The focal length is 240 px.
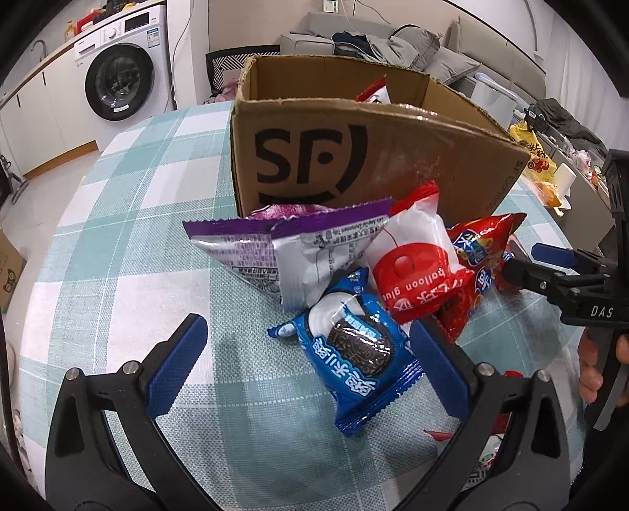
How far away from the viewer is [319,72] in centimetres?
23.9

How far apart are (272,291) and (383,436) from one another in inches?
5.05

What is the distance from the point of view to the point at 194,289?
6.96 inches

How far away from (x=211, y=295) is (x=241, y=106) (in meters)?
0.138

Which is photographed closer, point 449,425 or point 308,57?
point 449,425

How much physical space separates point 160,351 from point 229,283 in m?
0.111

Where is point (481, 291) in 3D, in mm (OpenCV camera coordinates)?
(141, 38, 158)

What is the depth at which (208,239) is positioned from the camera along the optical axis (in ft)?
0.380

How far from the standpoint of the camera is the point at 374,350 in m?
0.122

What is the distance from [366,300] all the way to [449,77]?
6.988ft

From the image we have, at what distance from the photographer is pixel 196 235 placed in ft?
0.379

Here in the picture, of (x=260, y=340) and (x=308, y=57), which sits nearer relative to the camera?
(x=260, y=340)

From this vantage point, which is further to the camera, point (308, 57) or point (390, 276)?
point (308, 57)

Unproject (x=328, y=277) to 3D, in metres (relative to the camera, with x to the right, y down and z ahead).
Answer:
(0.010, 0.017, 0.127)

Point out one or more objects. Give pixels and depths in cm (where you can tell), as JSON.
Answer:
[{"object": "SF cardboard box", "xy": [354, 157], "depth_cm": 13.7}, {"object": "red chips packet", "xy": [480, 256], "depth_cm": 14.8}, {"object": "purple packet", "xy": [275, 252], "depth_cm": 11.0}, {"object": "red-and-white balloon packet", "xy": [417, 267], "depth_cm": 14.2}, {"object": "washing machine", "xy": [122, 87]}, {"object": "blue Oreo packet", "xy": [354, 362], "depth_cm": 12.1}]

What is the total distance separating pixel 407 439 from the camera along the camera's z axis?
0.119 meters

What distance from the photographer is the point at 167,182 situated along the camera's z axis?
25.6 cm

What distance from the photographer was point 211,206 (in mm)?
235
